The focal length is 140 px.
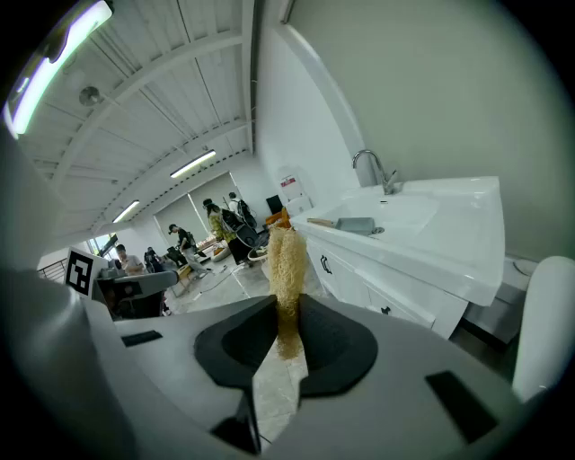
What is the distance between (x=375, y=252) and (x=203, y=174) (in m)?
5.05

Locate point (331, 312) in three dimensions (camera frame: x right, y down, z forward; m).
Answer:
(0.026, 0.048, 0.072)

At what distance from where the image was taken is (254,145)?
3.60 m

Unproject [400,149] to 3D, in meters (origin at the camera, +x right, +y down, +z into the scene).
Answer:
(0.634, -0.463, 0.575)

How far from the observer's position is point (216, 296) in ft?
6.68

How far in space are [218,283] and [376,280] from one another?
9.329 ft

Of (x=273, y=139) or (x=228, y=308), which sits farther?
(x=273, y=139)

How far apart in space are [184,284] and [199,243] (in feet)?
5.46

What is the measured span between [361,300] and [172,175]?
3.88 meters

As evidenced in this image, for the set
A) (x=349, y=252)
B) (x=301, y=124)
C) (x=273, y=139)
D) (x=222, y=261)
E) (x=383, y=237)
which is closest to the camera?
(x=349, y=252)

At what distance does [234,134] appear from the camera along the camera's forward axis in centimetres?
282.0

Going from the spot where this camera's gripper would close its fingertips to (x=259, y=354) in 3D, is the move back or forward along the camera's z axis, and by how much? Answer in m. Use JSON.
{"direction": "back", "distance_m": 0.030}

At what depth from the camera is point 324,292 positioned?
121.3 cm

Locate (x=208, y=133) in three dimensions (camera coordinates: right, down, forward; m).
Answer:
(-1.703, -2.073, 2.272)

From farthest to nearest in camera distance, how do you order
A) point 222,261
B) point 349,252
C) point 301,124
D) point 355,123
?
1. point 222,261
2. point 301,124
3. point 355,123
4. point 349,252

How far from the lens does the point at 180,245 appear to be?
121.10 inches

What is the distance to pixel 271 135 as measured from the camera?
6.495ft

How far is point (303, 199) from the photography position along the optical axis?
70.01 inches

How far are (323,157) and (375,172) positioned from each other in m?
0.45

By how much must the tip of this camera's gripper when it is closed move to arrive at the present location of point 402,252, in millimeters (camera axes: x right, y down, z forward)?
(229, -10, 113)

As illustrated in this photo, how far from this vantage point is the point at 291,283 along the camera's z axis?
0.10m

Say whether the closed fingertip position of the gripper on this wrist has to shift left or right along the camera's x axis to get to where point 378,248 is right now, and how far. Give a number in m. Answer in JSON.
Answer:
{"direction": "right", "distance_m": 0.210}

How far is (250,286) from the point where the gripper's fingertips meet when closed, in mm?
2114

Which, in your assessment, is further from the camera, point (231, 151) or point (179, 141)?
point (231, 151)

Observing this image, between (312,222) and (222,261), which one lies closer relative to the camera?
(312,222)

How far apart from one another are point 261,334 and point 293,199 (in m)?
1.80

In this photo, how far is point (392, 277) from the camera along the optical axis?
26.9 centimetres
